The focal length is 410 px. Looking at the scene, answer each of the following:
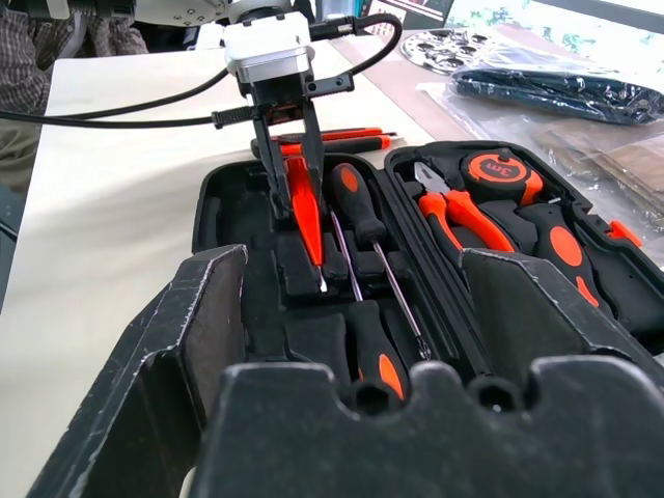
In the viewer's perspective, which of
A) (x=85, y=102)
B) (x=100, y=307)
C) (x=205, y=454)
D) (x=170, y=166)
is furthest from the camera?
(x=85, y=102)

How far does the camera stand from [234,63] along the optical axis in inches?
9.03

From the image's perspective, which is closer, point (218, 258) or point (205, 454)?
point (205, 454)

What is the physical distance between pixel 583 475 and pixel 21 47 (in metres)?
1.207

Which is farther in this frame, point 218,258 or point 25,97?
point 25,97

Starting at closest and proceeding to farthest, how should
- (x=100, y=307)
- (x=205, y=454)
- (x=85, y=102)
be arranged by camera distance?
1. (x=205, y=454)
2. (x=100, y=307)
3. (x=85, y=102)

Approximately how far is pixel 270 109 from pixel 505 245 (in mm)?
179

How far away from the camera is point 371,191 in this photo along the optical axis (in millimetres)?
329

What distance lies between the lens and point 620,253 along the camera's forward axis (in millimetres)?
276

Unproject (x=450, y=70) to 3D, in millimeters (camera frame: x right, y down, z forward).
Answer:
(178, -255, 595)

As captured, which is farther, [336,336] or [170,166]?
[170,166]

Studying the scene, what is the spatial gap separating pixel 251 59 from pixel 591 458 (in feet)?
0.765

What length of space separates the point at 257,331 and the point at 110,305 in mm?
108

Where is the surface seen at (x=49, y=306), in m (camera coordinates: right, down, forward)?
(-0.183, 0.040, 0.267)

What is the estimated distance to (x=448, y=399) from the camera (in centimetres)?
5.2

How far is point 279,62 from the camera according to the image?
0.232m

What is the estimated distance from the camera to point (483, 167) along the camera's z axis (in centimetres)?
34.3

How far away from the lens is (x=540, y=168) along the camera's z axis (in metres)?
0.339

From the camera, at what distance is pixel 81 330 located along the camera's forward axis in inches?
10.00

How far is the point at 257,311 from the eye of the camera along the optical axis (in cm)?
25.0

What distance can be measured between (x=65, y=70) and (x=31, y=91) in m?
0.526

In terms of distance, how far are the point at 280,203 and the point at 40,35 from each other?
3.414 feet

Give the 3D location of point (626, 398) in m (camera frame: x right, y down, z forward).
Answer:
(0.037, 0.019, 0.051)
